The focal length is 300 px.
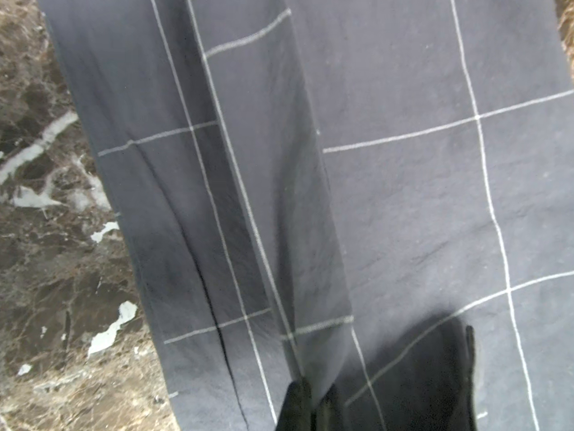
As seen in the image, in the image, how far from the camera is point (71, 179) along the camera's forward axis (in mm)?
152

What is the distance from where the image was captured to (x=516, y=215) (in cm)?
13.8

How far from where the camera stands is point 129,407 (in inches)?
6.06

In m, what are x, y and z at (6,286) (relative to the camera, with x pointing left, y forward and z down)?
(0.126, 0.154, 0.031)

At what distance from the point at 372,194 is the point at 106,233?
0.12m

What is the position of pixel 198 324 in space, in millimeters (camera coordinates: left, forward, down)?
(42, 152, 50)

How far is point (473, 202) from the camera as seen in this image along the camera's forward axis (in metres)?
0.13

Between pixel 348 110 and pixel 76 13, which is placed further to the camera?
pixel 76 13

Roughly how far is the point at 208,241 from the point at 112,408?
0.290 ft

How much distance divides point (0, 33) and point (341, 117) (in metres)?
0.15

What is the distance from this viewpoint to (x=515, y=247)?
0.449 feet

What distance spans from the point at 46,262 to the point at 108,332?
0.134ft

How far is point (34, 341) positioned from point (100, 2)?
0.481 feet

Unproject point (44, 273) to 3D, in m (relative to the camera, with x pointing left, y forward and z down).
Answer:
(0.110, 0.153, 0.026)

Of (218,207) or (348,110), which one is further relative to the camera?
(218,207)

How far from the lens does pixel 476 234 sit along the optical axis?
0.13 metres

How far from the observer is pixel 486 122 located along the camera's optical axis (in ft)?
0.45

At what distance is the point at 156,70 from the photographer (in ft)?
0.48

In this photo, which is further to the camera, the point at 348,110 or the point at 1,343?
the point at 1,343

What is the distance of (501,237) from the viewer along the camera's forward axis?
135 millimetres

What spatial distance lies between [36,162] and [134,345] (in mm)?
90
